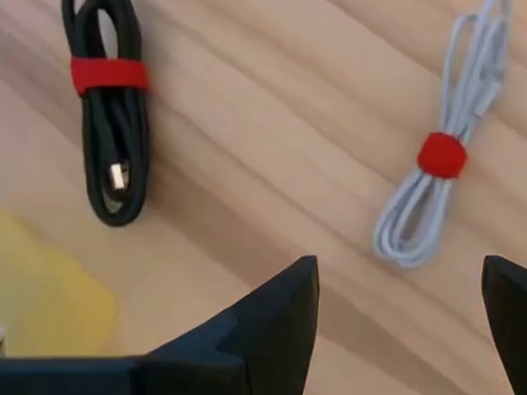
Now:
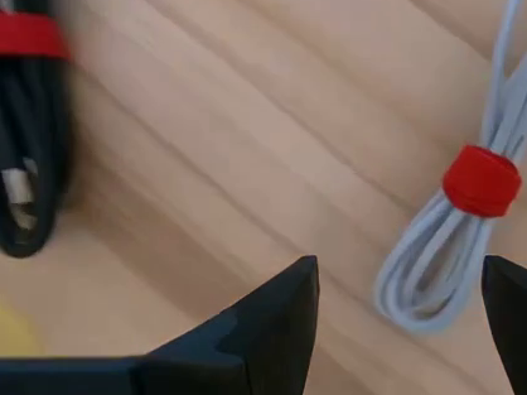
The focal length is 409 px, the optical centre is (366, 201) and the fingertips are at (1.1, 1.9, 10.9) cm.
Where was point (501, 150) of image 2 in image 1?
[451, 132]
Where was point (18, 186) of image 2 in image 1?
[118, 176]
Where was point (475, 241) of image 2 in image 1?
[439, 197]
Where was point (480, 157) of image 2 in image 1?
[438, 138]
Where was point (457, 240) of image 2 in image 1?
[428, 201]
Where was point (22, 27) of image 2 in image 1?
[119, 68]
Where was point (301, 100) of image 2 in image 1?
[314, 110]
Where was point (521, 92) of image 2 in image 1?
[461, 96]
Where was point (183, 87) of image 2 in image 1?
[232, 106]
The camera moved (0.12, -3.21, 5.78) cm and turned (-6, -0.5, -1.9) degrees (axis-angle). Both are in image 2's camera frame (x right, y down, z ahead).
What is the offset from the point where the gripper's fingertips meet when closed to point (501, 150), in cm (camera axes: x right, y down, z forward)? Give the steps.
In image 1: (451, 132)
Lens distortion: small
Corrected for the turn = (451, 132) rotated by (6, 0.5, 1.9) degrees = (460, 90)
Disparity in y = 90 - 150 = -60 px
Pixels from centre = 90 - 201 = -111 px
Depth = (focal length · move down - pixels from centre · move ahead) / disparity = (409 · (-3.21) - (-111) · 5.78) / (-60) = (-1312.89 - (-641.58)) / (-60) = -671.31 / (-60) = 11.2 cm
Right of the camera = (x - centre x) · depth / focal length = (501 - 366) · 11.2 / 409 = 3.7 cm
Down from the camera = (y - centre y) · depth / focal length = (150 - 201) · 11.2 / 409 = -1.4 cm
From the fingertips = (right, down, depth) - fingertips = (3.7, -1.4, 11.2) - (1.1, 1.9, 10.9) = (2.6, -3.3, 0.3) cm
Would closing now pinch that exact spot? no
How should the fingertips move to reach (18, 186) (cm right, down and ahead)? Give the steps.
In image 1: (118, 176)
Lens distortion: small
Corrected for the turn = (118, 176) rotated by (6, 0.5, 1.9) degrees = (121, 125)
Disparity in x = 121 - 18 = 103 px
Pixels from centre = 121 - 366 = -245 px
Depth = (focal length · move right - pixels from centre · move ahead) / disparity = (409 · 0.12 - (-245) · 5.78) / 103 = (49.08 - (-1416.1)) / 103 = 1465.18 / 103 = 14.2 cm
Right of the camera ≈ -12.3 cm
Down from the camera ≈ -0.5 cm
From the fingertips = (right, down, depth) - fingertips = (-12.3, -0.5, 14.2) - (1.1, 1.9, 10.9) = (-13.4, -2.4, 3.3) cm
Would closing now pinch that exact spot? no
